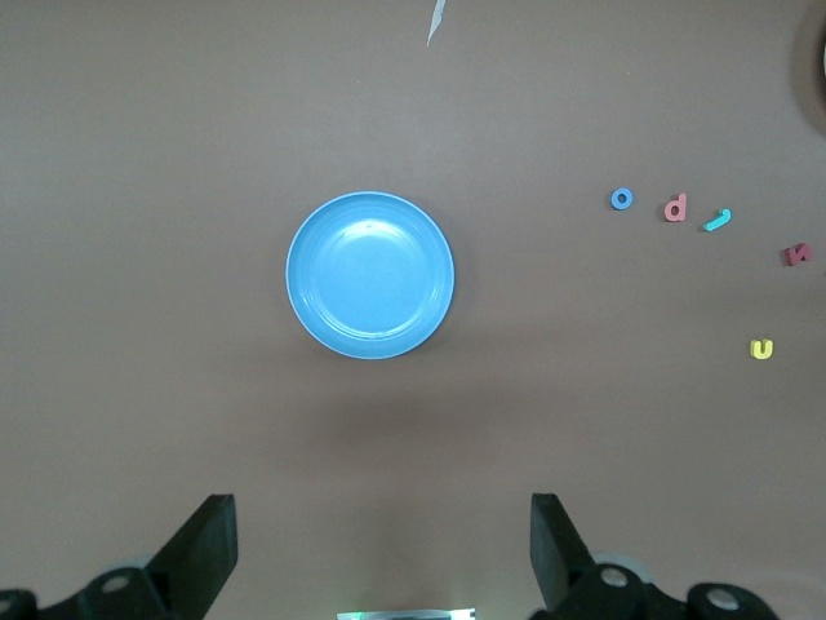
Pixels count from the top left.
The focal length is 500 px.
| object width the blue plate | 0.195 meters |
